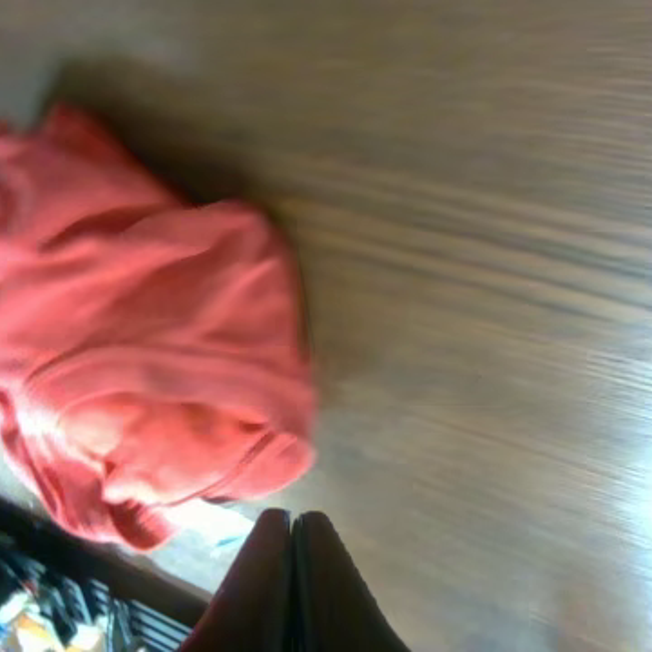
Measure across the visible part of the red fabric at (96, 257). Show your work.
Actual size ≈ 17.2 cm
Endpoints: (36, 129), (209, 496)
Size in the image = √((209 - 36)² + (496 - 129)²) = 406 px
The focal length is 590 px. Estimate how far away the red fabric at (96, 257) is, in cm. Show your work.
Depth = focal length × actual size / size in the image = 590 × 17.2 / 406 = 25.0 cm
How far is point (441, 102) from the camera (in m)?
0.189
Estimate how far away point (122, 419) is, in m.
0.259
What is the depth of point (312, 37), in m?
0.197
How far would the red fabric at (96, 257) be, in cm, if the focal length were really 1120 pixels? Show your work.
Depth = focal length × actual size / size in the image = 1120 × 17.2 / 406 = 47.4 cm
